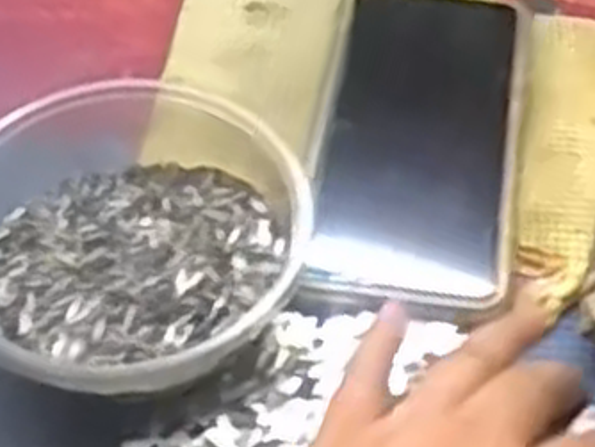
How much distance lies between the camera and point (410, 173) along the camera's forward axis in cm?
46.1

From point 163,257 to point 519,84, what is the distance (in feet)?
0.523

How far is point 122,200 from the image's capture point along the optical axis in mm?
434

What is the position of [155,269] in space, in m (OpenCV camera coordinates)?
(-0.045, 0.015, 0.413)

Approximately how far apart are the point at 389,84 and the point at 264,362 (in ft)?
0.431

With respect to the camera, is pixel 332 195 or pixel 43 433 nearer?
pixel 43 433

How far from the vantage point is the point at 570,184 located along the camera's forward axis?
47.0cm

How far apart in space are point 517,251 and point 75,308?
0.152 m

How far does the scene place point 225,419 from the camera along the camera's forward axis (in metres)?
0.400

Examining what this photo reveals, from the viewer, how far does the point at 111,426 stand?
400 mm

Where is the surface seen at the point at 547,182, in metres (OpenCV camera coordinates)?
(0.095, -0.015, 0.471)

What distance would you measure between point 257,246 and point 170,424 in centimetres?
6.3

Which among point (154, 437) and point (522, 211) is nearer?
point (154, 437)

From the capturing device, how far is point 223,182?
1.447ft

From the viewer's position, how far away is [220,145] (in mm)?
439

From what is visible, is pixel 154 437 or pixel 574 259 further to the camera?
pixel 574 259

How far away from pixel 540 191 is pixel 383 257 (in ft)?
0.240

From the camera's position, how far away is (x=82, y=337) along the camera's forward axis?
0.401 m

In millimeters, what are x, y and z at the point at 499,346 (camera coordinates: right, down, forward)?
(61, 37, 377)

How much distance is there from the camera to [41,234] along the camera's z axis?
0.423m

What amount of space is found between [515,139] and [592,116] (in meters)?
0.042
